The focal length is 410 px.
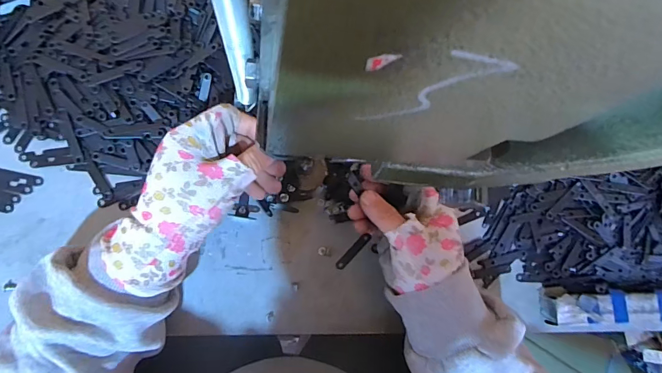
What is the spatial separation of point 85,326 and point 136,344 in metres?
0.04

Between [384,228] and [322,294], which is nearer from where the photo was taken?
[384,228]

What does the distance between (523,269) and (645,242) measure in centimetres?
15.3

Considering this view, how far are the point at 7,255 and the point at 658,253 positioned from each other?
25.51 inches

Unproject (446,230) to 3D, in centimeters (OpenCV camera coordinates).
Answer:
(9.2, 3.5, 32.6)

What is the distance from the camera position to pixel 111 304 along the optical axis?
26.8 centimetres

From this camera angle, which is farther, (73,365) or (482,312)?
(482,312)

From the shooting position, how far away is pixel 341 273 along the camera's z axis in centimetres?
39.6

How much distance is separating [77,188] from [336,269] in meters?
0.25

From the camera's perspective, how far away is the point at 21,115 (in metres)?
0.36

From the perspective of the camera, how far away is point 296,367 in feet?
1.67

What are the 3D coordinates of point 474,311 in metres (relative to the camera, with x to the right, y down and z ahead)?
(0.112, 0.098, 0.318)

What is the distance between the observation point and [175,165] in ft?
0.93

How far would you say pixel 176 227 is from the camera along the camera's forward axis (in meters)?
0.28

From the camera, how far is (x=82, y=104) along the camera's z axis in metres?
0.36

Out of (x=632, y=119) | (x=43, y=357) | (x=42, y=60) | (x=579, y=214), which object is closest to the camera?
(x=632, y=119)

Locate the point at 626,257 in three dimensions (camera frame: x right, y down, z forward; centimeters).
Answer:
(32.1, 7.7, 44.2)

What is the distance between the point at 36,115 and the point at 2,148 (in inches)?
1.58

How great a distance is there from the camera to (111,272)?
27.5 centimetres

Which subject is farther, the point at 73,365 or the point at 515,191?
the point at 515,191

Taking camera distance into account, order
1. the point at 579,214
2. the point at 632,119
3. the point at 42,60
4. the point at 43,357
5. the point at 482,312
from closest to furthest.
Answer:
the point at 632,119 → the point at 43,357 → the point at 482,312 → the point at 42,60 → the point at 579,214

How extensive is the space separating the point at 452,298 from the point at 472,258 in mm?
123

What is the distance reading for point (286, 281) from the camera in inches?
14.98
